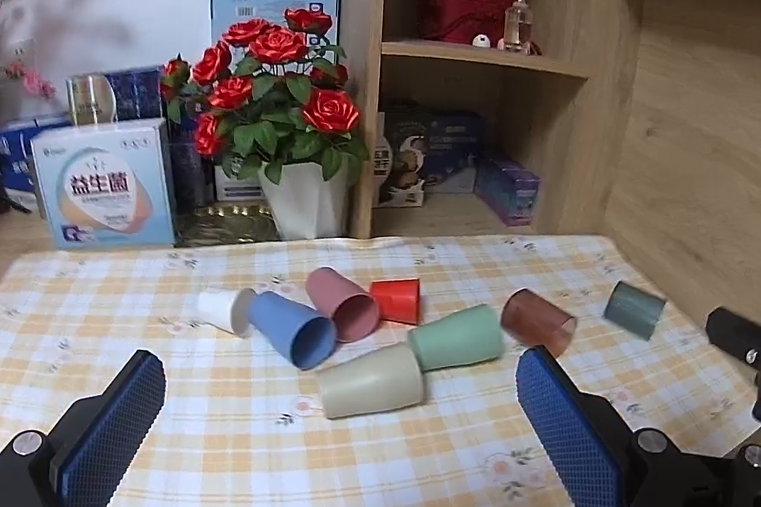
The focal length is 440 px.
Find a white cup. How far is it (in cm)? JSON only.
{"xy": [220, 309], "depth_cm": 53.8}
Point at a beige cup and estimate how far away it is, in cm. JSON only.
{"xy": [382, 379], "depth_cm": 43.0}
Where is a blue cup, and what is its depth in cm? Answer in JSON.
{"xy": [299, 331], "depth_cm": 53.4}
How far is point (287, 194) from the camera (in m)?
0.739
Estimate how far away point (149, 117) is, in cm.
81.3
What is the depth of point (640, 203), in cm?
72.3
